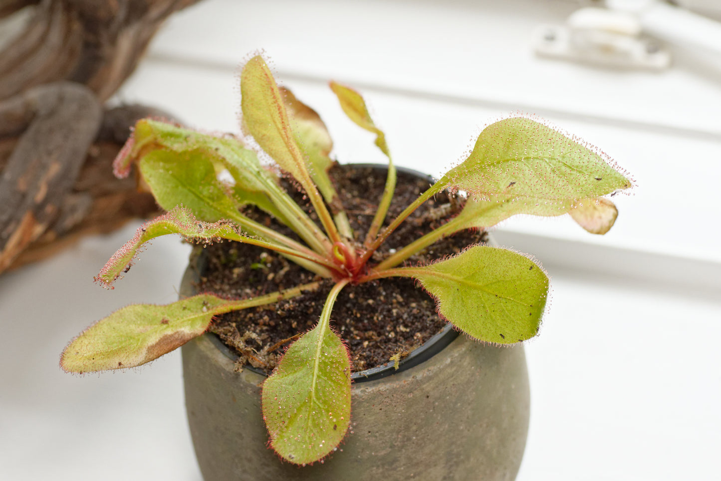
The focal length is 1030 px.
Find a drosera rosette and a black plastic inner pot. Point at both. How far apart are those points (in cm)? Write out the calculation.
Drosera rosette: pixel (333, 245), depth ≈ 30.9 cm
Black plastic inner pot: pixel (382, 369), depth ≈ 27.7 cm
Difference in the image plane ≈ 3.6 cm
Depth difference = 30.9 − 27.7 = 3.2 cm
Total distance = √(difference in the image plane² + depth difference²) = √(3.6² + 3.2²) = 4.8 cm
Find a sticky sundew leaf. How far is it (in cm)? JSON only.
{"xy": [155, 330], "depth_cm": 28.9}
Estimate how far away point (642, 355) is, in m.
0.43
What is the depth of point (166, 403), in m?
0.42
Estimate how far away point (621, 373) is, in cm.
42.5
